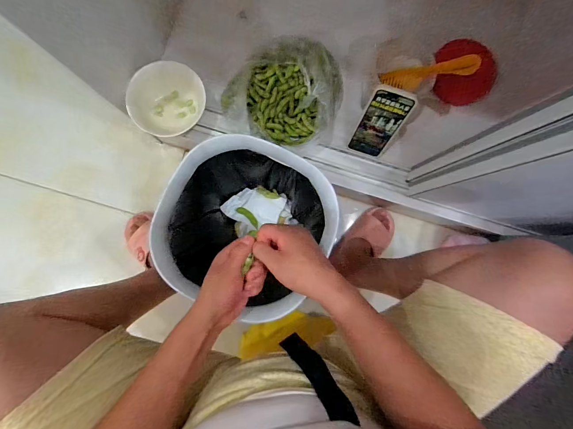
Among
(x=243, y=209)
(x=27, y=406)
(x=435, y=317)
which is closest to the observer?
(x=27, y=406)

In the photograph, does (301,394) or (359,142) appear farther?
(359,142)

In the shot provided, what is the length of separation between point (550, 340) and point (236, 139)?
46.7 cm

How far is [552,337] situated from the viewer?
0.314m

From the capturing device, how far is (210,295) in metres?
0.346

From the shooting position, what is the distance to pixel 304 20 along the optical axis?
0.698 meters

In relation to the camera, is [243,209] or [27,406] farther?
[243,209]

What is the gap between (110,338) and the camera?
38.1 centimetres

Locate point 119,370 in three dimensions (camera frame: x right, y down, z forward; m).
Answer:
(-0.209, 0.196, 0.354)

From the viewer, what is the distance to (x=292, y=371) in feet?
1.159

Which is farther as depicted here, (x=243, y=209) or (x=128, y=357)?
(x=243, y=209)

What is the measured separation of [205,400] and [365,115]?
1.752 ft

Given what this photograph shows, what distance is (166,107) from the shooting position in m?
0.608

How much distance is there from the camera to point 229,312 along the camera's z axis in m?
0.360

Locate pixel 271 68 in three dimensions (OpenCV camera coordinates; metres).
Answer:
(-0.031, -0.305, 0.589)

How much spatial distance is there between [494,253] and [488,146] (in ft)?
0.506

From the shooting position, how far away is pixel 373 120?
0.552 m

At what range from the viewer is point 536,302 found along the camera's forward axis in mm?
323

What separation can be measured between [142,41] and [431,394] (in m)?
0.754

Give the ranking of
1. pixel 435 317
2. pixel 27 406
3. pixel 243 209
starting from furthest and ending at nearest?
pixel 243 209, pixel 435 317, pixel 27 406

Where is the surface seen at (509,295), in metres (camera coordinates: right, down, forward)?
(0.269, 0.097, 0.341)

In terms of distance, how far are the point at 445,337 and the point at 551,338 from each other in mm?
103

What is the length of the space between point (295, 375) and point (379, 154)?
475 mm
